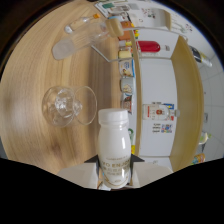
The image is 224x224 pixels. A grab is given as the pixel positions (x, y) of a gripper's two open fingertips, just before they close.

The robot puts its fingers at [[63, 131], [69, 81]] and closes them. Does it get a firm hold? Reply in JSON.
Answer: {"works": true}

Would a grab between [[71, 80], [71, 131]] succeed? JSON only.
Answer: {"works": true}

